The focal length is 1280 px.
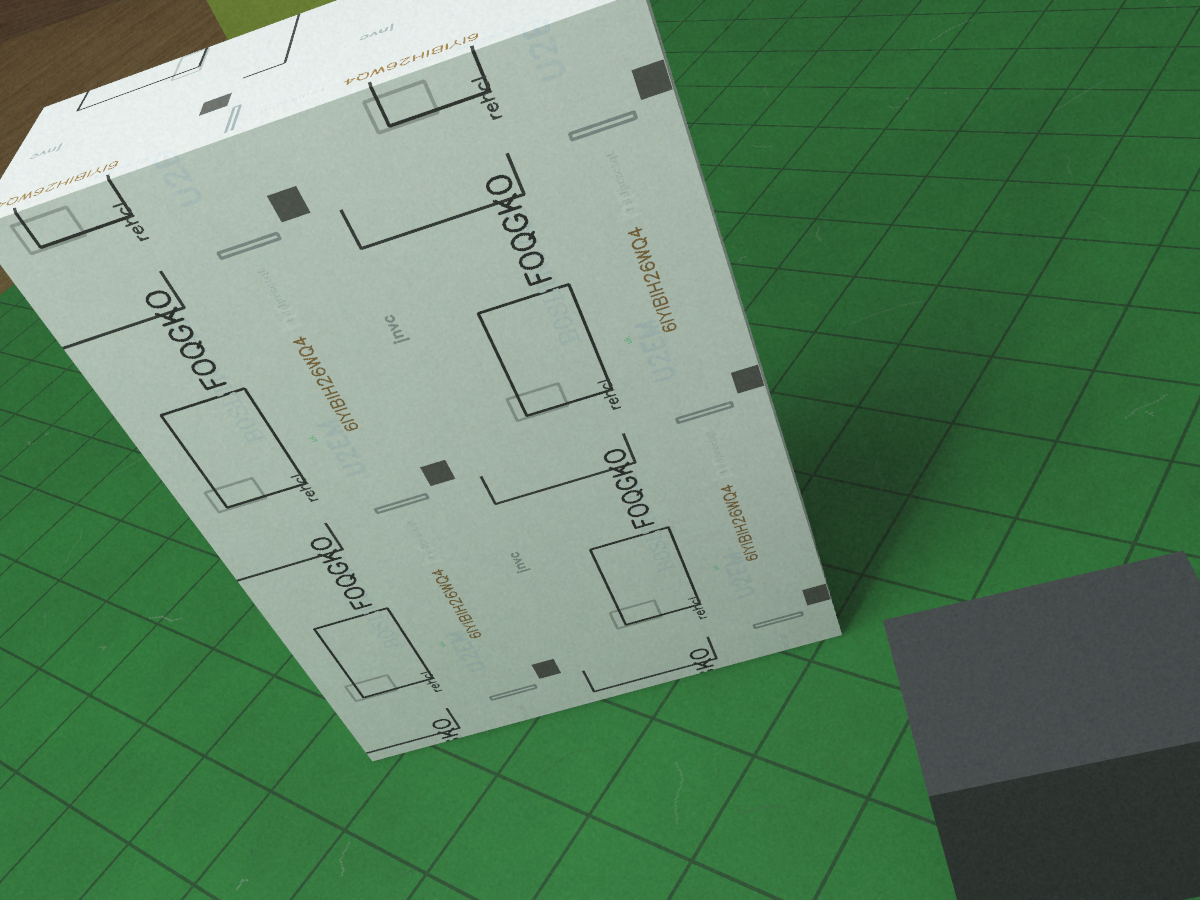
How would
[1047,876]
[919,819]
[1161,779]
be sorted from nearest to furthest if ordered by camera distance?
[1161,779] → [1047,876] → [919,819]

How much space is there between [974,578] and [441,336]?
0.604ft

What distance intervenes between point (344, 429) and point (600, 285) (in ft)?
0.250

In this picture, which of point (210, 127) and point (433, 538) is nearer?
point (210, 127)

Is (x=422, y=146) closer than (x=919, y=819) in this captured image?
Yes

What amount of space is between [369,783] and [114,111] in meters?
0.216

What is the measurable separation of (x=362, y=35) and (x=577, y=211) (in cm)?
6.3

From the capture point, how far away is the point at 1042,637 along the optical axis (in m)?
0.290

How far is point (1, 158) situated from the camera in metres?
3.123

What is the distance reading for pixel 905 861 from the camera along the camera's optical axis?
32.9 cm

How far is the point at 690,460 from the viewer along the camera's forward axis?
0.338 metres

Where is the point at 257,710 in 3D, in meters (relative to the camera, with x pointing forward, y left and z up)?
(0.445, 0.119, -0.091)

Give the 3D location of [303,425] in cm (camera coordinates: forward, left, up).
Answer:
(32.2, 7.5, 0.6)

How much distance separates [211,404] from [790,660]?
0.185 meters

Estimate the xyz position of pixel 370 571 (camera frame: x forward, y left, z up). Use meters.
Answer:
(0.356, 0.064, -0.034)

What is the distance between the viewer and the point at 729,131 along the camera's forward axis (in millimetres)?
640

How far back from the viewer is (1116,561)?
376 millimetres

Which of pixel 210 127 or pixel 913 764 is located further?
pixel 913 764

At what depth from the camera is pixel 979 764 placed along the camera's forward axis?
0.271 metres

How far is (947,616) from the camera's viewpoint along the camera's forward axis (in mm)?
302

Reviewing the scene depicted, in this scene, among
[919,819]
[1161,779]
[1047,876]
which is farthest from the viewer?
[919,819]

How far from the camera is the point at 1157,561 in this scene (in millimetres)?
295

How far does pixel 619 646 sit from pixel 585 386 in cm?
9.8
